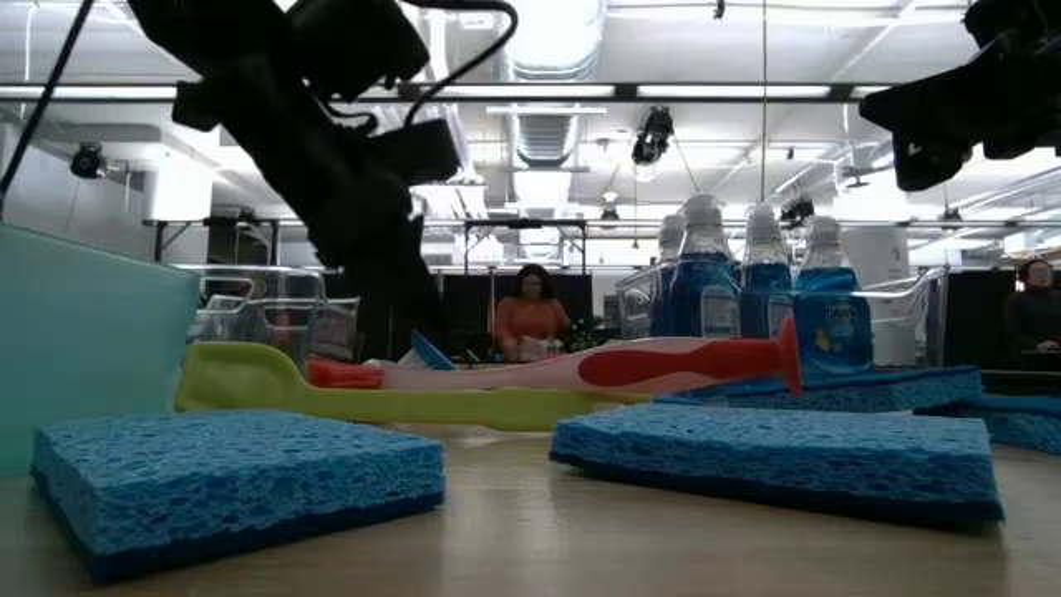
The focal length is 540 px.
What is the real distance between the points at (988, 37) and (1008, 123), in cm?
9.5
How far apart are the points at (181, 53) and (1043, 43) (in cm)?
52.1
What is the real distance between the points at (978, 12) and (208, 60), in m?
0.506
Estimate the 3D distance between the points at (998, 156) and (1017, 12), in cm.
8.7
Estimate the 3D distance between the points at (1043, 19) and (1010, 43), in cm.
4.2
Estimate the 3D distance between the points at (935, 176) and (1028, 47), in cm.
9.0
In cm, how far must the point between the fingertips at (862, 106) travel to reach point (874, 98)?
0.8
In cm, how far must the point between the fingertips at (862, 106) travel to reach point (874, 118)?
1.0
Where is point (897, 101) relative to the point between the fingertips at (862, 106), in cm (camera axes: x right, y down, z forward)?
1.5, 0.0, -1.0
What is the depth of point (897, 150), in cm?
42.7
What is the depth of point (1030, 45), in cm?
33.6
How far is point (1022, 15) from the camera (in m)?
0.335
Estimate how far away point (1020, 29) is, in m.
0.339
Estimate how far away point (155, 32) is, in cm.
32.4
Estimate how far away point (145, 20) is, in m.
0.327
